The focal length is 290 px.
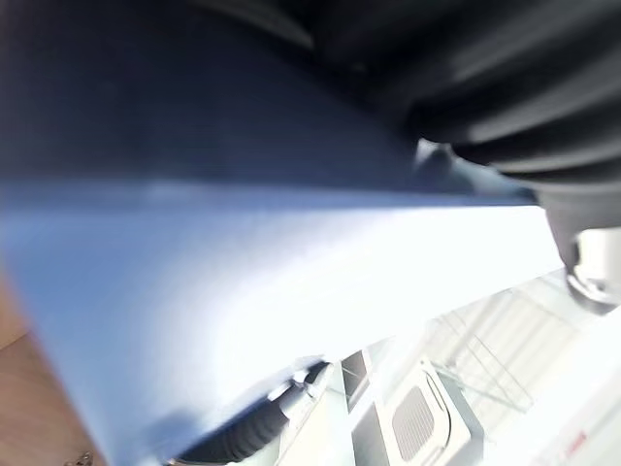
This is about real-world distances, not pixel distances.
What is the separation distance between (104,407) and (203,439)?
5.73 inches

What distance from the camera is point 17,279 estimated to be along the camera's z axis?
0.039 m

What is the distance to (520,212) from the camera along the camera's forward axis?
10.3 cm

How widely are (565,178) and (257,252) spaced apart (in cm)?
7.9

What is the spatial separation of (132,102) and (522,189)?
0.113 metres

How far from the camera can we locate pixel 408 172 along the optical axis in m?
0.071

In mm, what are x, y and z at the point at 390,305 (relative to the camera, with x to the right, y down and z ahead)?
(30, 27, 125)

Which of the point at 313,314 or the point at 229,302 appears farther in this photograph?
the point at 313,314

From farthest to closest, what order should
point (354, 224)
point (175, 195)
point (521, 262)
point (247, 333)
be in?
point (521, 262) > point (247, 333) > point (354, 224) > point (175, 195)

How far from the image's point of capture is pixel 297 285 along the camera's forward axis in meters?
0.077

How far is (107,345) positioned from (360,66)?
7.8cm

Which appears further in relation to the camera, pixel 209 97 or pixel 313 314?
pixel 313 314

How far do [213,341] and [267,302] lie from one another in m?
0.020

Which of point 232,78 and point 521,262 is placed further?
point 521,262

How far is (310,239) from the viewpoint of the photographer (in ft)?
0.208

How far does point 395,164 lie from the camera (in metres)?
0.069

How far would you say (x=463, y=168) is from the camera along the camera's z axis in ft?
0.280

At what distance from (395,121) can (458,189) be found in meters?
0.027

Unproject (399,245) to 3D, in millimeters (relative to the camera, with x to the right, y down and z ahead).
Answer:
(23, 1, 83)

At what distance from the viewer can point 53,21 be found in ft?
0.133

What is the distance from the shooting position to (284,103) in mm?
59

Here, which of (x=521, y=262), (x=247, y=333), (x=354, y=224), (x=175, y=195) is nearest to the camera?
(x=175, y=195)

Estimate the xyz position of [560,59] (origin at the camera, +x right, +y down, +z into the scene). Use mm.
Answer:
(37, -28, 45)
